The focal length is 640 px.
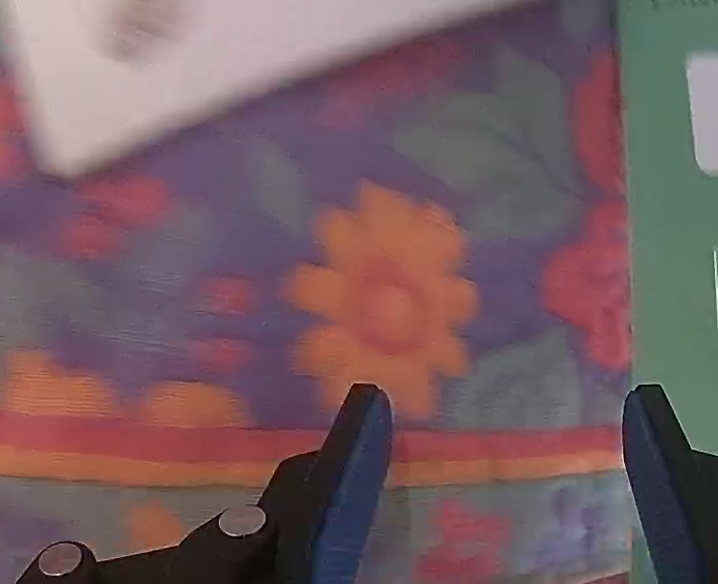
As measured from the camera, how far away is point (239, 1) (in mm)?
161

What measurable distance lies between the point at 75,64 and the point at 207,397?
8.9 cm

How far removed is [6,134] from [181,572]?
116mm

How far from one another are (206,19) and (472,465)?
5.75 inches

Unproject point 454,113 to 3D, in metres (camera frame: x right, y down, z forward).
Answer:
(0.027, -0.053, 0.183)

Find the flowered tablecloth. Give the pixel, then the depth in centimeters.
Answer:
(118, 272), 14.8 centimeters

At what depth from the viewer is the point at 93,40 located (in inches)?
5.75

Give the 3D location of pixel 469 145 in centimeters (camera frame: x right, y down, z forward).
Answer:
(3.2, -4.4, 18.5)

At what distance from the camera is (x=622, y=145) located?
0.206 metres

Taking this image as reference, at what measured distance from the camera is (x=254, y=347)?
0.159 metres

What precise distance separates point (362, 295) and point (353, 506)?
0.080 metres

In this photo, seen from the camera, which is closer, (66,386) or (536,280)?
(66,386)

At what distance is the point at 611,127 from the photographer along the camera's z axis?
0.206 m

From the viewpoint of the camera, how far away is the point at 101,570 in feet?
0.260

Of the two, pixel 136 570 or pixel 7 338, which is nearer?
pixel 136 570

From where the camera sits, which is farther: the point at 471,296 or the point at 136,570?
the point at 471,296

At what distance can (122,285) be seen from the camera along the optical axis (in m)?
0.148

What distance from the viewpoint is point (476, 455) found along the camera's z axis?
0.182 m
